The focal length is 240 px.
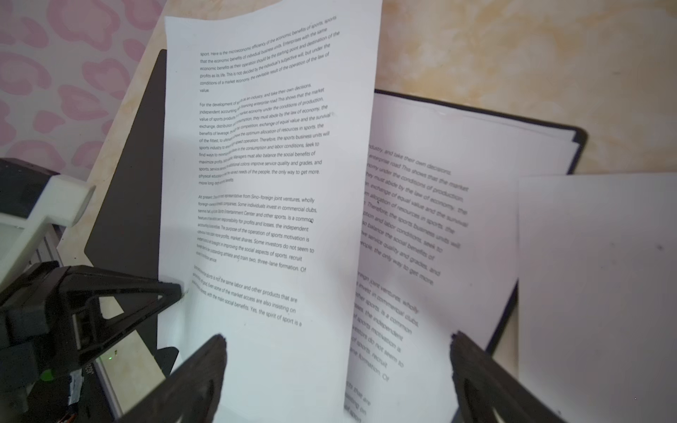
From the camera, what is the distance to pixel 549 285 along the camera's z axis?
12.3 centimetres

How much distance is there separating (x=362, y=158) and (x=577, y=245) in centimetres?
12.2

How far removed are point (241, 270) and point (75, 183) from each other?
13.1cm

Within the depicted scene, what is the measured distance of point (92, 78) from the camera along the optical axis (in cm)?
41.5

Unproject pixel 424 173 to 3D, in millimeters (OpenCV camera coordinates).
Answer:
(59, -25, 159)

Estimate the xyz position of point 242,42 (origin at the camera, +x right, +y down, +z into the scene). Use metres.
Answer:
(-0.092, -0.156, 0.230)

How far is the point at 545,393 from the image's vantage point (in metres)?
0.118

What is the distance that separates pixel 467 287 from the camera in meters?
0.139

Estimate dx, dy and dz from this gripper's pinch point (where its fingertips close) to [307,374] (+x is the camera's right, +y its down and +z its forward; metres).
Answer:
(-0.018, 0.053, 0.068)

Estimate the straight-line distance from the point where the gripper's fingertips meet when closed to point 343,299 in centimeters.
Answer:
5.9

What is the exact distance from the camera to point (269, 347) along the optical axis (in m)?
0.175

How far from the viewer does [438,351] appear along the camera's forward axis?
0.461ft

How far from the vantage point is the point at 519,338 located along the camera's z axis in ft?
0.413

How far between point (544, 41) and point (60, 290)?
358 mm

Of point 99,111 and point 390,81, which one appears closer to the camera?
point 390,81

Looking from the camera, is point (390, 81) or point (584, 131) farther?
point (390, 81)

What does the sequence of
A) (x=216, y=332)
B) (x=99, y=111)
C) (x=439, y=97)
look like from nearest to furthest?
(x=439, y=97), (x=216, y=332), (x=99, y=111)

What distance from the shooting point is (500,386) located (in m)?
0.066

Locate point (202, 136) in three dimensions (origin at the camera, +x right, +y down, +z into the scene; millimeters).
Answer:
(-139, -74, 246)

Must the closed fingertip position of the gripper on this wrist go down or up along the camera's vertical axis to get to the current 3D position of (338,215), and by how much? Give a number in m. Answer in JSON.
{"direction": "up", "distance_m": 0.049}

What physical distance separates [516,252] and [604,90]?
0.094 m

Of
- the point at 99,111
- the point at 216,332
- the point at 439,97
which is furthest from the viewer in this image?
the point at 99,111

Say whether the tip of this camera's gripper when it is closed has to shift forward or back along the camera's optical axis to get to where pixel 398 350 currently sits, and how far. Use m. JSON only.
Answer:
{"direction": "forward", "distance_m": 0.055}

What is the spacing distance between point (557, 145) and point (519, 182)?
2.6 cm

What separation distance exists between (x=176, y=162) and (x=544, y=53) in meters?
0.330

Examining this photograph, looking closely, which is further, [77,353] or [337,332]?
[77,353]

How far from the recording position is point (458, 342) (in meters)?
0.087
